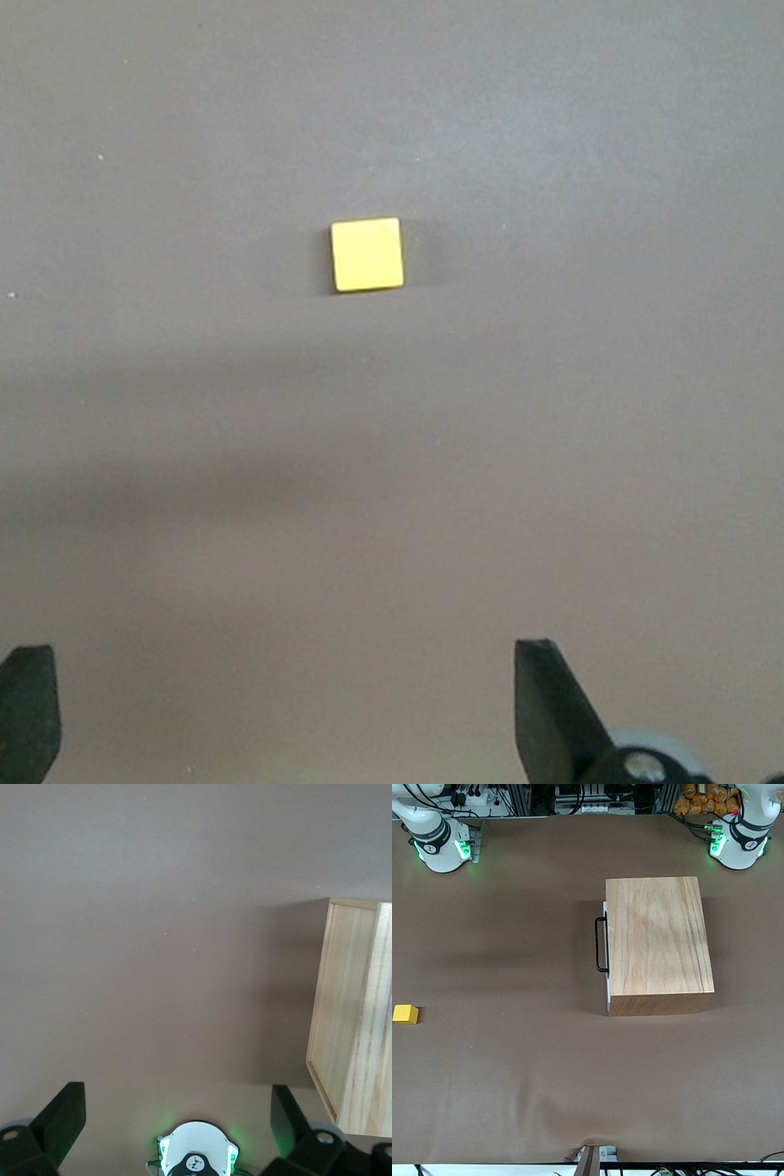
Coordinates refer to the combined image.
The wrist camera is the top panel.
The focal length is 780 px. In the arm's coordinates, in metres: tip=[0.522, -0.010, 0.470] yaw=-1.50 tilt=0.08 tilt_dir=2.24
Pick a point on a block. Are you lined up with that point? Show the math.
Block: at (367, 254)
Spot straight below the gripper: (358, 350)
Gap right in the picture: about 0.009 m
Gap up in the picture: about 0.078 m
Picture right, in the arm's axes = (cos(yaw), sin(yaw)) = (cos(-1.50), sin(-1.50)) = (0.071, -0.997)
Picture up, in the arm's axes = (-sin(yaw), cos(yaw)) = (0.997, 0.071)
Move = gap right * picture right + gap up * picture up = 0.009 * (0.071, -0.997) + 0.078 * (0.997, 0.071) = (0.078, -0.003) m
Goal = tip + move = (0.522, -0.010) + (0.078, -0.003) = (0.600, -0.013) m
Length of the move = sqrt(0.078^2 + (-0.003)^2) = 0.078 m
Lined up (within 0.02 m)? 0.078 >= 0.02, so no
